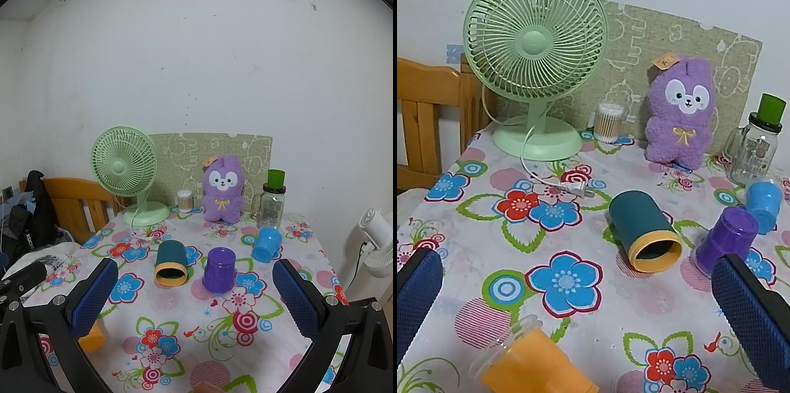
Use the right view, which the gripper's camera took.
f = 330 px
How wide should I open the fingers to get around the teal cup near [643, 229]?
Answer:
65 millimeters.
